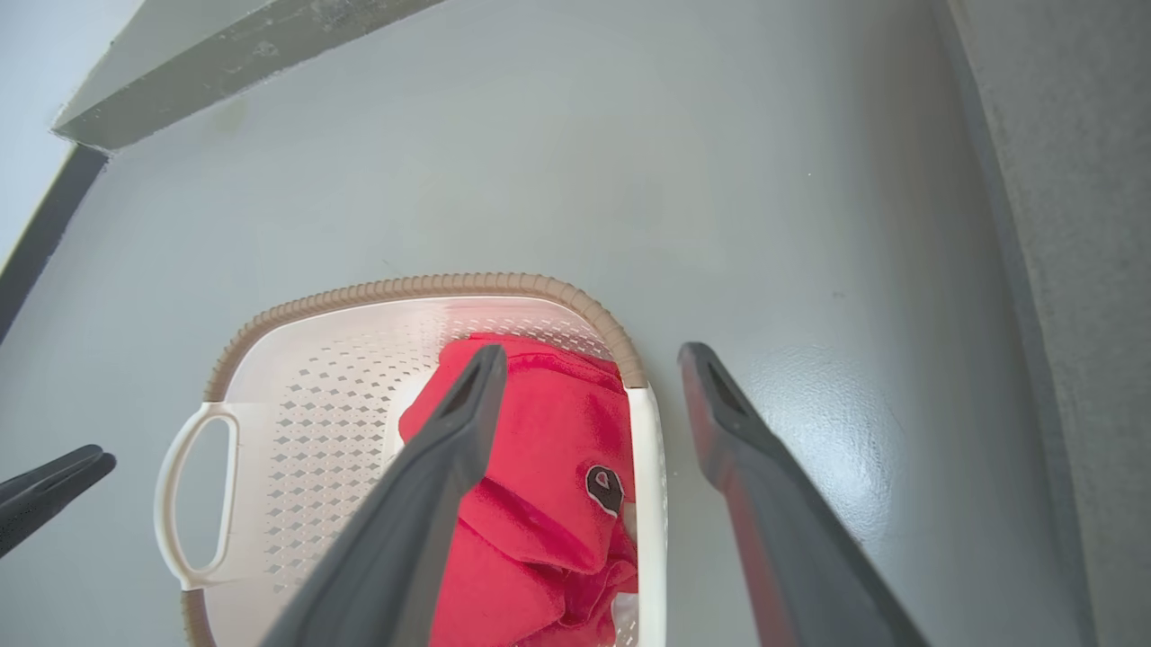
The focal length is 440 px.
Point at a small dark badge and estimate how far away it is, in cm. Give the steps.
Location: (605, 486)
Edge pixels: (588, 471), (621, 503)
Apparent size = sqrt((621 - 588)**2 + (503 - 471)**2) = 46 px
True size ~ 2.4 cm
Distance = focal length * true size / apparent size = 440 * 2.4 / 46 = 23.0 cm
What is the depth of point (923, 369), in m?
0.251
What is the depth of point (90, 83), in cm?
62.6
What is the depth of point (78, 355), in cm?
64.4
